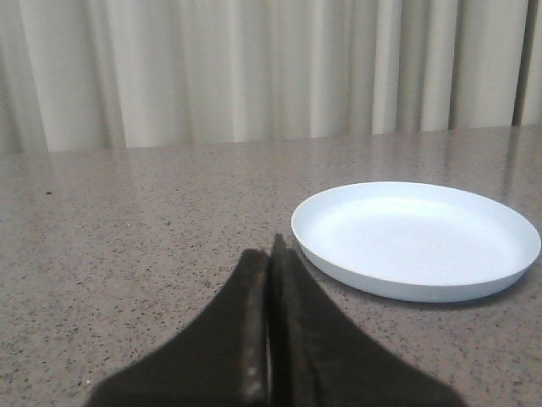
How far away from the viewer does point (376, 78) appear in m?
0.691

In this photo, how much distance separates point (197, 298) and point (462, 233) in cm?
22.5

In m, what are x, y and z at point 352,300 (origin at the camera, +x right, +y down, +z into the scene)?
(0.053, 0.076, 0.272)

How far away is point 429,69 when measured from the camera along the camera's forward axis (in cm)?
69.2

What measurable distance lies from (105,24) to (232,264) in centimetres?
50.4

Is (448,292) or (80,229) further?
(80,229)

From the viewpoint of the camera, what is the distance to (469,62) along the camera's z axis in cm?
70.8

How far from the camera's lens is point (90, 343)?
244 millimetres

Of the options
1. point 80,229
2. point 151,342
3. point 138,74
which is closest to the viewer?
point 151,342

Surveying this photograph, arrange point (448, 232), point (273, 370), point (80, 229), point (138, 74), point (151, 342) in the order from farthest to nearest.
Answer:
point (138, 74)
point (80, 229)
point (448, 232)
point (151, 342)
point (273, 370)

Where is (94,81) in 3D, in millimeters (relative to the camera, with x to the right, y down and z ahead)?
(-287, -166, 678)

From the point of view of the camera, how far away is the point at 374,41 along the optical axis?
0.679m

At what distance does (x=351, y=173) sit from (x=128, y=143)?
391mm

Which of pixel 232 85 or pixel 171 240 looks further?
pixel 232 85

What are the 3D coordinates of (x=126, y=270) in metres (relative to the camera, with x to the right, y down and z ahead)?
(-0.112, 0.066, 0.321)

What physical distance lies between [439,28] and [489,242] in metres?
0.457

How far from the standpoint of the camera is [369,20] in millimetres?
665

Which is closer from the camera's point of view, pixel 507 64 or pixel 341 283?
pixel 341 283

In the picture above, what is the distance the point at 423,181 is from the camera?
0.483 metres

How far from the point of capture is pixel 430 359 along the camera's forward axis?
220 mm

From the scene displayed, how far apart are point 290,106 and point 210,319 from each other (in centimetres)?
64.6

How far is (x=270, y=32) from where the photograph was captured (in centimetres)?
66.8

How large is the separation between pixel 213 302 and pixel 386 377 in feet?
0.122
